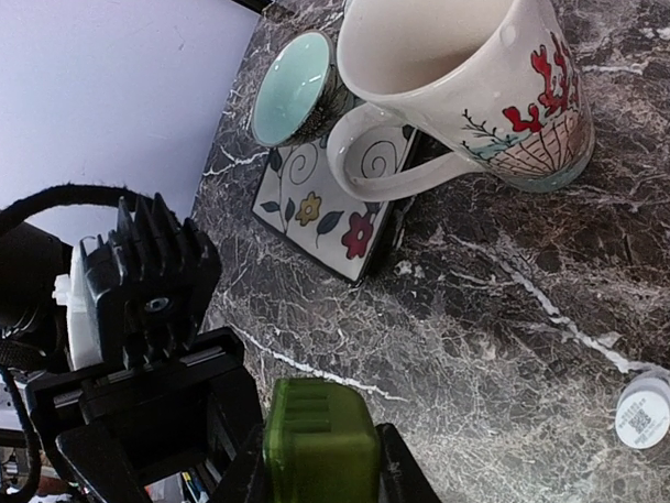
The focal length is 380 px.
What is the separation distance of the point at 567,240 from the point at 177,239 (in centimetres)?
20.5

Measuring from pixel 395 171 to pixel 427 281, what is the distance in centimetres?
8.6

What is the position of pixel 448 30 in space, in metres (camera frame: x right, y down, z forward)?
(0.059, -0.114, 0.166)

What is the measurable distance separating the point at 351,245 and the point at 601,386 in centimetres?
21.3

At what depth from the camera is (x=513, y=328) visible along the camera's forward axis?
0.210 meters

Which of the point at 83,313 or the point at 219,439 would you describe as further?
the point at 219,439

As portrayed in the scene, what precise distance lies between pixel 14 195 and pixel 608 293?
782 millimetres

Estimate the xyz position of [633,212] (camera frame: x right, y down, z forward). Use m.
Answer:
(0.166, -0.021, 0.164)

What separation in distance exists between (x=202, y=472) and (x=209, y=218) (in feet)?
1.294

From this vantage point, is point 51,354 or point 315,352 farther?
point 315,352

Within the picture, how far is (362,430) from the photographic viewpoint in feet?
0.239

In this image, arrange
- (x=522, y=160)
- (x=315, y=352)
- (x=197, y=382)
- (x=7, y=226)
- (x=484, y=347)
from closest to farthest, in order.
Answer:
(x=7, y=226) < (x=197, y=382) < (x=522, y=160) < (x=484, y=347) < (x=315, y=352)

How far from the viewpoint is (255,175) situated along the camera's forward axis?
485 mm

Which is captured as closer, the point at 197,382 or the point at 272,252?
the point at 197,382

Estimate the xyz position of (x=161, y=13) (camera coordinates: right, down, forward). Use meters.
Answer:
(-0.322, -0.446, 0.557)

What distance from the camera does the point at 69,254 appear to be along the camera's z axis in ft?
0.548

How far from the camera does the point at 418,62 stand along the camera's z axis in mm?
172

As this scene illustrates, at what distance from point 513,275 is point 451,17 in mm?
153

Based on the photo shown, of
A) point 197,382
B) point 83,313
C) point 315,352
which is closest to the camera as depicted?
point 83,313

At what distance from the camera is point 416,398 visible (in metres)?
0.250

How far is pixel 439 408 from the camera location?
235 millimetres

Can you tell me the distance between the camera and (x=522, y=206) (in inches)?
8.60

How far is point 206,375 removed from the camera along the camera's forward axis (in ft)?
0.467
